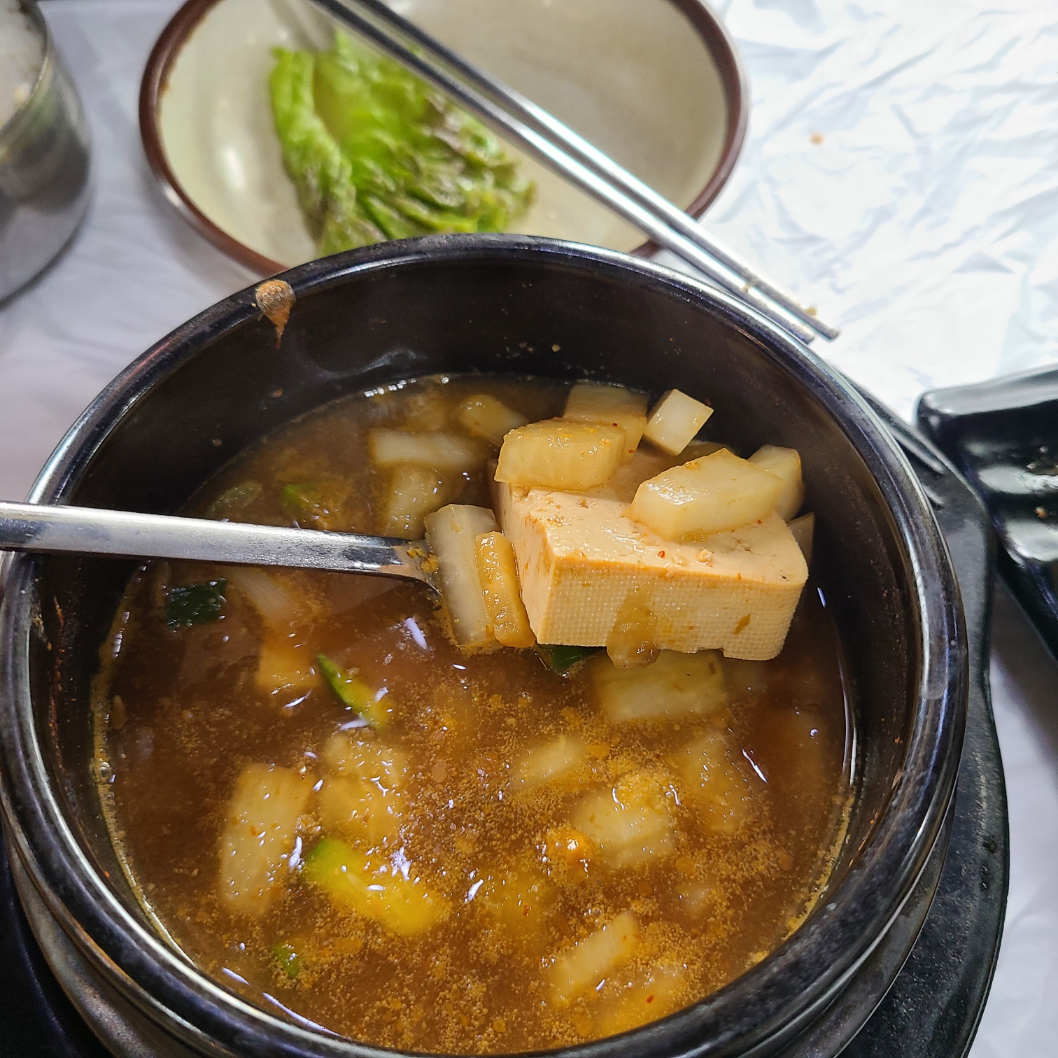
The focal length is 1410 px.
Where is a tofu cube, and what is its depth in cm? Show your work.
Location: (652, 567)
Edge pixels: (504, 533), (795, 605)
Size in the image = √((795 - 504)² + (605 - 533)²) = 300 px
True size ≈ 4.5 cm
Depth = focal length · true size / size in the image = 1410 · 4.5 / 300 = 21.1 cm
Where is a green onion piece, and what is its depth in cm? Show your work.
Location: (355, 693)
Edge pixels: (316, 656), (388, 723)
Size in the image = √((388 - 316)² + (723 - 656)²) = 98 px
True size ≈ 1.5 cm
Depth = focal length · true size / size in the image = 1410 · 1.5 / 98 = 21.6 cm
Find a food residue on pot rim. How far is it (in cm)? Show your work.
Location: (275, 304)
Edge pixels: (272, 279), (278, 347)
Size in the image = √((278 - 272)² + (347 - 279)²) = 68 px
True size ≈ 1.1 cm
Depth = focal length · true size / size in the image = 1410 · 1.1 / 68 = 22.8 cm
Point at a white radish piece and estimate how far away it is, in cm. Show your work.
Location: (706, 497)
Edge pixels: (628, 512), (782, 483)
Size in the image = √((782 - 628)² + (512 - 483)²) = 157 px
True size ≈ 2.4 cm
Depth = focal length · true size / size in the image = 1410 · 2.4 / 157 = 21.6 cm
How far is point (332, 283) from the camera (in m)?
0.22
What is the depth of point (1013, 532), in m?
0.25
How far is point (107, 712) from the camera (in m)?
0.22
